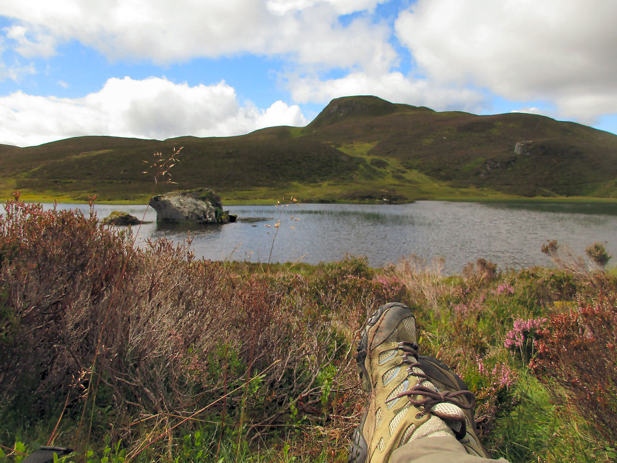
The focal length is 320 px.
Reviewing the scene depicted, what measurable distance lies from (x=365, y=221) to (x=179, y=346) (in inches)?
1027

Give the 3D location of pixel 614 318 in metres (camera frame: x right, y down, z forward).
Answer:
(1.91, 0.54, 2.02)

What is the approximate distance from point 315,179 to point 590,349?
67640 mm

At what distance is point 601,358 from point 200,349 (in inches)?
95.2

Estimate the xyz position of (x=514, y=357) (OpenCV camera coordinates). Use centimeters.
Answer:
(206, 125, 323)

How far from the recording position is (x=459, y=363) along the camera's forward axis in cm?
254

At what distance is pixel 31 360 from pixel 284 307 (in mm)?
1758

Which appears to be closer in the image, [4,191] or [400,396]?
[400,396]

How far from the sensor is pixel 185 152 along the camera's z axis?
6844cm

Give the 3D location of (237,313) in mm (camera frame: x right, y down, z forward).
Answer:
(-553, 640, 2531)

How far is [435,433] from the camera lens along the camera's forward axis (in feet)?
4.85

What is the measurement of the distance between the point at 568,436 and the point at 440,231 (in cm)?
2198

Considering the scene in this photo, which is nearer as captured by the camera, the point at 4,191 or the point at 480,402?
the point at 480,402

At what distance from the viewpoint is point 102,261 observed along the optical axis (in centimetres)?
247

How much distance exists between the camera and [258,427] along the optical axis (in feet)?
6.57

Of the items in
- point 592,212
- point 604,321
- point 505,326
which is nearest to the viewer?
point 604,321

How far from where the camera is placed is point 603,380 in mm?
1760

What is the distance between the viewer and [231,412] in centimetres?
204

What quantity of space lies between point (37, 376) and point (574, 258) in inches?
339

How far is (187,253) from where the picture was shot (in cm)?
337

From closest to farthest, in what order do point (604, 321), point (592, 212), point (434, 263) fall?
point (604, 321) → point (434, 263) → point (592, 212)

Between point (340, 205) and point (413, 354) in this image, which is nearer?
point (413, 354)

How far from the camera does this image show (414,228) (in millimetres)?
23734
